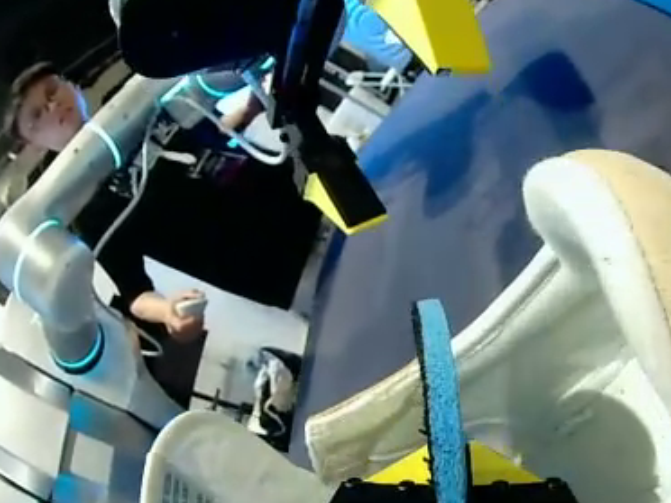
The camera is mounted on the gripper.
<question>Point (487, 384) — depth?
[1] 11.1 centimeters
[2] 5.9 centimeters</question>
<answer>1</answer>
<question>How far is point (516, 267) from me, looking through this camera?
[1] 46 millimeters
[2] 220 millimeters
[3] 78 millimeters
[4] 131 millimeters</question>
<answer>2</answer>
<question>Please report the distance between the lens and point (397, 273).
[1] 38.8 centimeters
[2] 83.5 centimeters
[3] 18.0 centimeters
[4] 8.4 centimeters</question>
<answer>1</answer>
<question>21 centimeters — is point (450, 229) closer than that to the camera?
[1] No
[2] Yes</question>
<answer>1</answer>
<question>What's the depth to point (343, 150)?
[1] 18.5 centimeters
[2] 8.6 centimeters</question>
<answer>1</answer>
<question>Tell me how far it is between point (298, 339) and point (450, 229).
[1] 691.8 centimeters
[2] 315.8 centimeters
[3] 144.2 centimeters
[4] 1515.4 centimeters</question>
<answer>2</answer>
